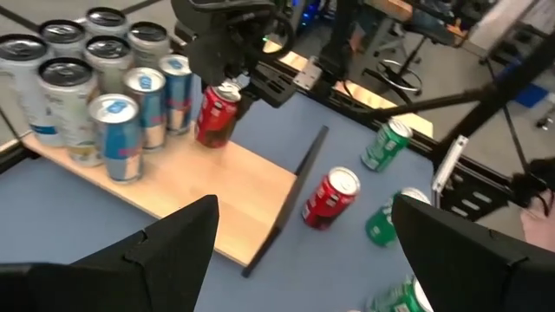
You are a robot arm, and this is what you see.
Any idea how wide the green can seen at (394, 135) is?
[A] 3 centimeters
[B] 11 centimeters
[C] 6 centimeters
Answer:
[C] 6 centimeters
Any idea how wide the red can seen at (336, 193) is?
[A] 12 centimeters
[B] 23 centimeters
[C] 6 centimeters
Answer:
[C] 6 centimeters
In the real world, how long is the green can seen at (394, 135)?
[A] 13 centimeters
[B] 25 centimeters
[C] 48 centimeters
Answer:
[A] 13 centimeters
